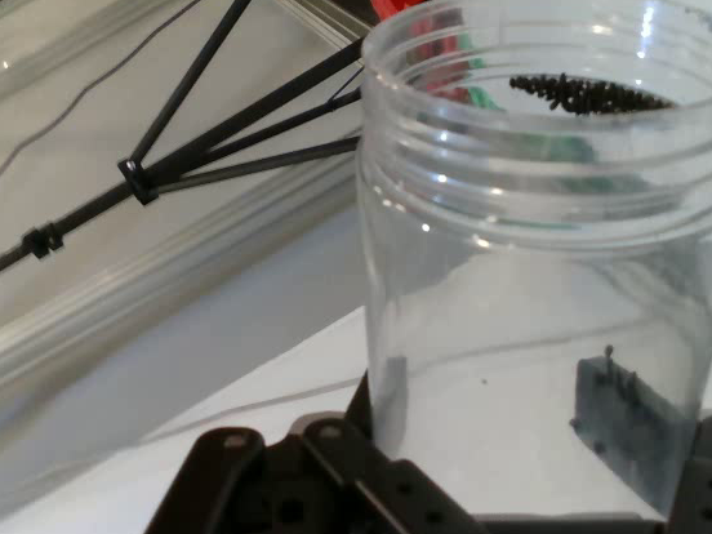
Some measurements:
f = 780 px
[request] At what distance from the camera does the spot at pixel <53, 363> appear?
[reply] 3.7 ft
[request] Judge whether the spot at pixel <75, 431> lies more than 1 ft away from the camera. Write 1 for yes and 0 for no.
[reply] 1
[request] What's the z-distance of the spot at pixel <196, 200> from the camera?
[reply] 4.4 ft
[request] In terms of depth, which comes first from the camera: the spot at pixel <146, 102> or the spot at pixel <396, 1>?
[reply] the spot at pixel <396, 1>
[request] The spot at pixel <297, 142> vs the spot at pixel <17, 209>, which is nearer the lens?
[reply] the spot at pixel <297, 142>
